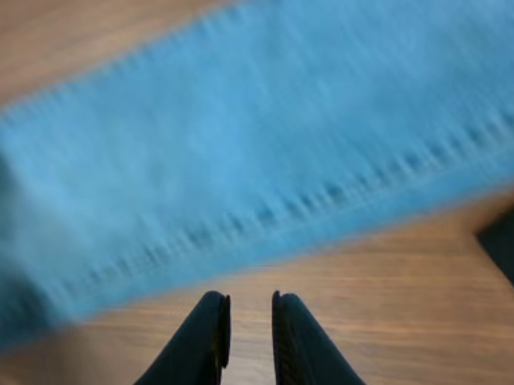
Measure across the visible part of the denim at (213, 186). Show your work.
Physical size ≈ 16.3 cm
Endpoints: (163, 38), (241, 267)
Size in the image = √((241 − 163)² + (267 − 38)²) = 242 px
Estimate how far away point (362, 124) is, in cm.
24.5
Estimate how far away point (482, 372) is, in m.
0.223
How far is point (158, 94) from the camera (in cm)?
30.5
